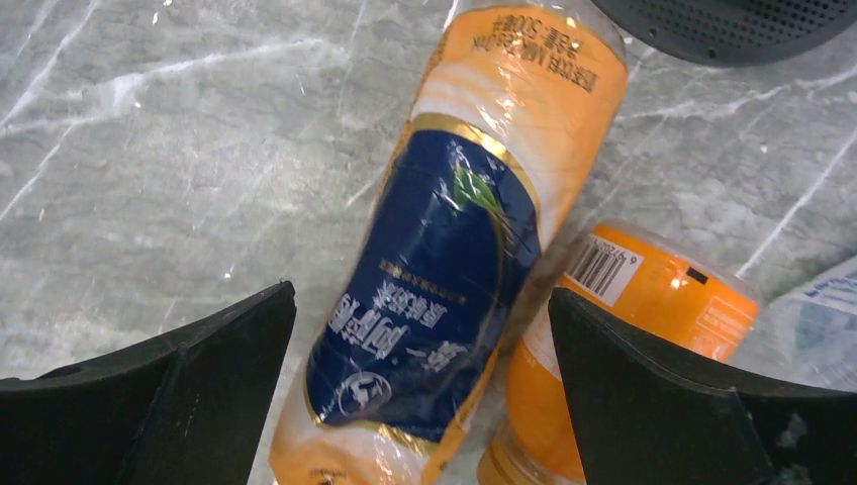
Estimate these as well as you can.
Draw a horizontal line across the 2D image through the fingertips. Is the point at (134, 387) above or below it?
below
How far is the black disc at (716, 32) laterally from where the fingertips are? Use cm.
right by 13.4 cm
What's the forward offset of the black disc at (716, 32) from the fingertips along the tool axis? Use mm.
121 mm
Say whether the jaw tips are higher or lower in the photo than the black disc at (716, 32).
lower
